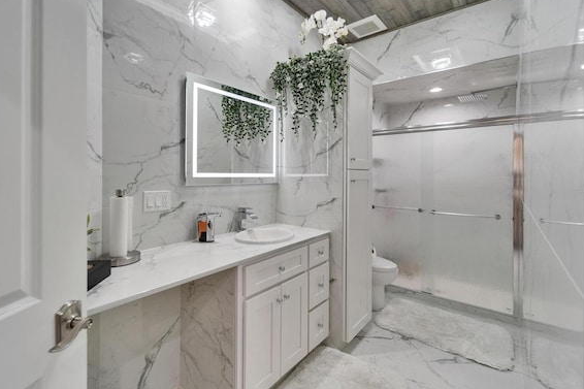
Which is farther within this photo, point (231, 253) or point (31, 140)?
point (231, 253)

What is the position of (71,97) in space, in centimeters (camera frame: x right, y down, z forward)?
(-51, -22, 62)

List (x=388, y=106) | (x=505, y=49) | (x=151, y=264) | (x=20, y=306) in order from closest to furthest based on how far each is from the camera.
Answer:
(x=20, y=306) < (x=151, y=264) < (x=505, y=49) < (x=388, y=106)

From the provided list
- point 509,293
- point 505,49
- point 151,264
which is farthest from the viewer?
point 509,293

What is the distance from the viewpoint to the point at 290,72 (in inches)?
86.1

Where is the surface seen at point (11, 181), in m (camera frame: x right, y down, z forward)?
(-0.53, -0.03, 0.51)

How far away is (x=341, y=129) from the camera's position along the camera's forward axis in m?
2.03

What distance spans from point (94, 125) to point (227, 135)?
0.88 metres

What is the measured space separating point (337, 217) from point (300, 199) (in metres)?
0.37

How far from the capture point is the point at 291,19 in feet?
8.43

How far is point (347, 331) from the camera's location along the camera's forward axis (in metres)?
2.06

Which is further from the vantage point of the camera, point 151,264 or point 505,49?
point 505,49

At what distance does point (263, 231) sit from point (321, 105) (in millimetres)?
1033

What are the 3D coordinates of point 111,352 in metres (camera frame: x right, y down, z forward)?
(-0.90, 0.79, 1.40)

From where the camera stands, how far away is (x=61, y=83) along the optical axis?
60 cm

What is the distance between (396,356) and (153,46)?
2.59 m

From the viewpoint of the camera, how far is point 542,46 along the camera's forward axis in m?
0.39

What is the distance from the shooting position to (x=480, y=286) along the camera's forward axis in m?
2.79

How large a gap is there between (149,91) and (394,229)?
2.85 m

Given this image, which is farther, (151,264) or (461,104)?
(461,104)

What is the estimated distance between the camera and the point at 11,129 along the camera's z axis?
51cm

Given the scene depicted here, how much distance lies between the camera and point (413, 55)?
265 cm

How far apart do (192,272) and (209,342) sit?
0.53 metres
